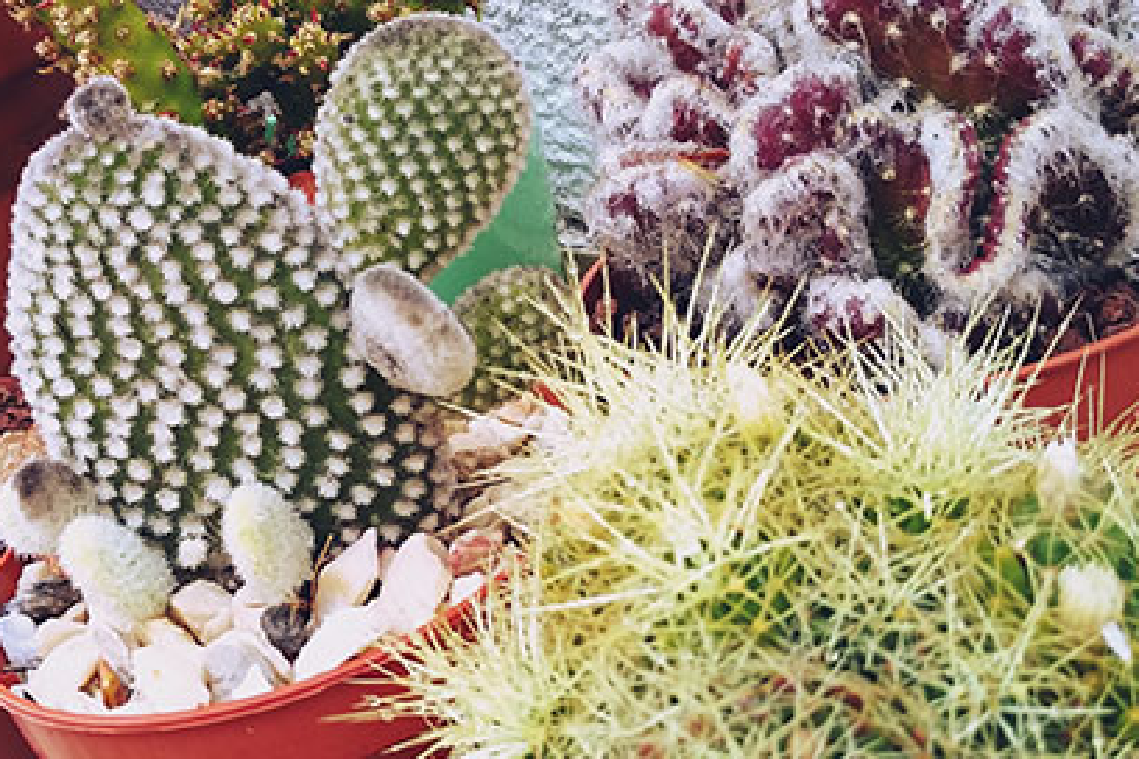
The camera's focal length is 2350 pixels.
Which sits closer to the camera, point (621,668) or the cactus cluster in pot located at (258,355), in this frame?
Point (621,668).
Find the depth of point (406,104). (in cm)
39.5 centimetres.
How far is point (769,581) from me, looking through this camera, in cm?
28.8 centimetres.
How far away from the viewer does point (512,632) sit, in cm?
30.6 centimetres.
